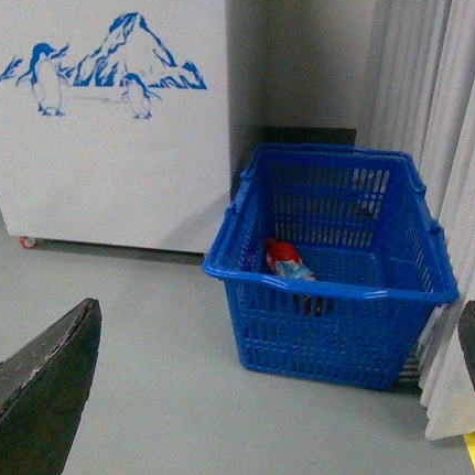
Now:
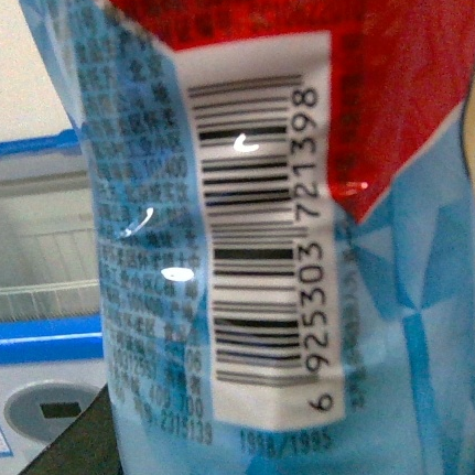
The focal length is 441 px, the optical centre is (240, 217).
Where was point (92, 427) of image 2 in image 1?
on the gripper
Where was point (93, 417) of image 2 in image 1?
on the gripper
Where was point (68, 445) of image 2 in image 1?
on the gripper
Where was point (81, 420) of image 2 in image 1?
on the gripper
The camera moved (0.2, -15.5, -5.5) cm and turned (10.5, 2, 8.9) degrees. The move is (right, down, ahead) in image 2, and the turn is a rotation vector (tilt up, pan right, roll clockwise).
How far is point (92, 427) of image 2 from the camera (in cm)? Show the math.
Match in image 1: it moves with the camera, so can't triangulate
Estimated depth ≈ 6.3 cm
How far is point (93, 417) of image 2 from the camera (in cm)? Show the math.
Match in image 1: it moves with the camera, so can't triangulate
Estimated depth ≈ 6.5 cm
